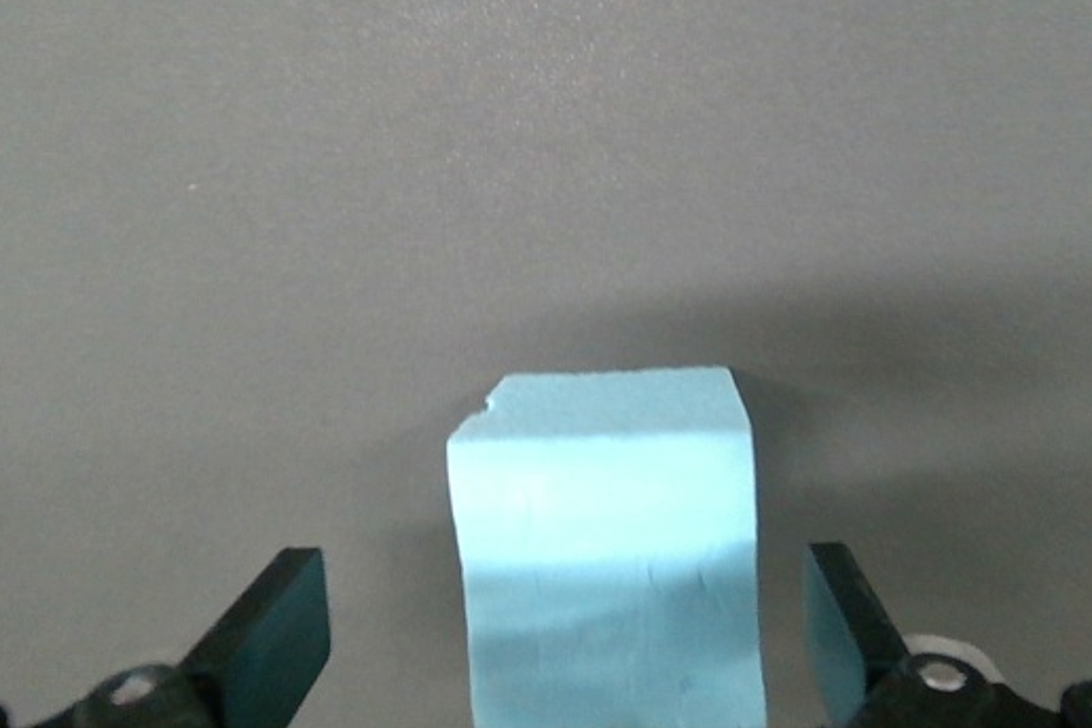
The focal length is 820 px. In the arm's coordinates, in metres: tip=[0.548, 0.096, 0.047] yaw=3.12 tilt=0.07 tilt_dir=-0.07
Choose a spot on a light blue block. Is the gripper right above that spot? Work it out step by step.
Light blue block: at (602, 489)
Where the gripper would land: (568, 598)
Error right in the image ~ 0.008 m
Error up in the image ~ 0.028 m
Image right, in the arm's axes = (cos(yaw), sin(yaw)) = (cos(3.12), sin(3.12)) = (-1.000, 0.022)
Image up, in the arm's axes = (-sin(yaw), cos(yaw)) = (-0.022, -1.000)
Move = error right * image right + error up * image up = 0.008 * (-1.000, 0.022) + 0.028 * (-0.022, -1.000) = (-0.009, -0.028) m
Target = tip + move = (0.548, 0.096) + (-0.009, -0.028) = (0.539, 0.068) m
Length of the move = sqrt((-0.009)**2 + (-0.028)**2) = 0.029 m
Lined up (within 0.02 m)? 0.029 >= 0.02, so no
